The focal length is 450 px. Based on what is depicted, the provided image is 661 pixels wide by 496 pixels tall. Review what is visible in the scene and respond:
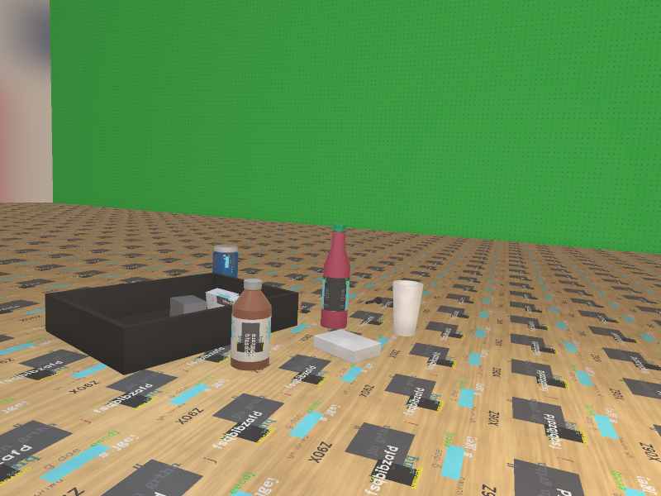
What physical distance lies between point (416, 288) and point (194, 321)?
17.87 inches

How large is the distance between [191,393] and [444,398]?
14.80 inches

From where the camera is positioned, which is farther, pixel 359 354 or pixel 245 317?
pixel 359 354

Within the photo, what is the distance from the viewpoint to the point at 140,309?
1.03 metres

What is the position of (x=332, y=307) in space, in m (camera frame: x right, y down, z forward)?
(0.005, 0.130, 1.001)

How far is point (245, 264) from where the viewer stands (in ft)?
5.91

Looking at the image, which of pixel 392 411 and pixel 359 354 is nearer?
pixel 392 411

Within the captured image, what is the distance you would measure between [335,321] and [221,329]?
0.27m

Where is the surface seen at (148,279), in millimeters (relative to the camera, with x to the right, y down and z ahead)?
(-570, 97, 1420)

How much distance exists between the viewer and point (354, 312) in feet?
3.81

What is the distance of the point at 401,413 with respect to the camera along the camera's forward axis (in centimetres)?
63.1

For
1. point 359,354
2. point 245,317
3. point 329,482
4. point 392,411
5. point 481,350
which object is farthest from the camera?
point 481,350

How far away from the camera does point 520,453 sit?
0.55 meters

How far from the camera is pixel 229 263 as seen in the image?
1200 millimetres

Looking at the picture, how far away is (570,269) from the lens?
219.3cm

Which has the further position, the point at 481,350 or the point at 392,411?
the point at 481,350

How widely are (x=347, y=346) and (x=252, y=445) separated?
32.0 cm

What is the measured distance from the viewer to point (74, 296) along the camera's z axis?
0.91 metres

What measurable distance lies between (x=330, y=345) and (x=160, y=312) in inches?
17.60

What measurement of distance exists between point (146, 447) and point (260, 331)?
26.6 cm

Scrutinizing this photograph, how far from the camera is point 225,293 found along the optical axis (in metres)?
0.97

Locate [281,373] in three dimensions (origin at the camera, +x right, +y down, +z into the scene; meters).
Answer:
(-0.081, 0.206, 0.747)

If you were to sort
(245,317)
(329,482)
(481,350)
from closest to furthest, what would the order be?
(329,482), (245,317), (481,350)
